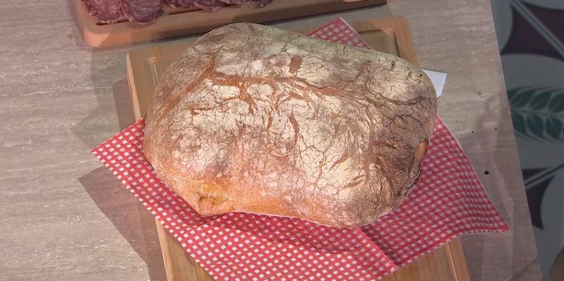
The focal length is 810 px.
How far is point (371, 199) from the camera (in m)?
0.952
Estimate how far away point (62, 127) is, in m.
1.137
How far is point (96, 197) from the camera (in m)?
1.125
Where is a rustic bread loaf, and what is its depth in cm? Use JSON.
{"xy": [288, 126], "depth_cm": 94.8}
